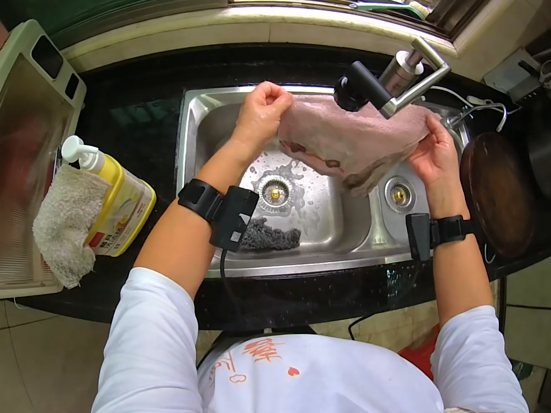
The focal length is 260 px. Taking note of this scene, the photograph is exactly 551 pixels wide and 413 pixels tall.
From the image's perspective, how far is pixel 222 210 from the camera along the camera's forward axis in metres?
0.28

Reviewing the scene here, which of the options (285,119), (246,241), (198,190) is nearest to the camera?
(198,190)

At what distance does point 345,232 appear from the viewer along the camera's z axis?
2.031 feet

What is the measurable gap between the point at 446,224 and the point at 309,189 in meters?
0.43

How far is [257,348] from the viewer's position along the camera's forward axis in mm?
245

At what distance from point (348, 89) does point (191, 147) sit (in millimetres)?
334

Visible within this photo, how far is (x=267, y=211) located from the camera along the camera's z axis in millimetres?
673

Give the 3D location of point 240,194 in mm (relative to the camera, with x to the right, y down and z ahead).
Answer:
(-37, -12, 275)

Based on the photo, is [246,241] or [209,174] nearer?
[209,174]

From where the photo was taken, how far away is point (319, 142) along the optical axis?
420mm

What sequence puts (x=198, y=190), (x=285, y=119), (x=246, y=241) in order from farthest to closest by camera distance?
(x=246, y=241)
(x=285, y=119)
(x=198, y=190)

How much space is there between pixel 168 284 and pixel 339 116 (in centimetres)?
32.0

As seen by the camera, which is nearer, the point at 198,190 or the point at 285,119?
the point at 198,190

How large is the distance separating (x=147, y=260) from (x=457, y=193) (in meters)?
0.41

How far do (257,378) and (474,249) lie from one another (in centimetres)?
32.5

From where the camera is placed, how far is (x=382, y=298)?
45.1 centimetres

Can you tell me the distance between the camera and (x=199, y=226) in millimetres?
278

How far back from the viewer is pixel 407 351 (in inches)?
45.73

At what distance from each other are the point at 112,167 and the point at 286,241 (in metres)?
0.45

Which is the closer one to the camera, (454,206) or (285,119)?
(454,206)

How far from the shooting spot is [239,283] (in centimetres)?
44.2

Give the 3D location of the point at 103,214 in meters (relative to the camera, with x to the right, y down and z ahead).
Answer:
(-0.232, 0.009, 0.290)

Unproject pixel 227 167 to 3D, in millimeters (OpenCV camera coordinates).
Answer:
(-56, -46, 299)
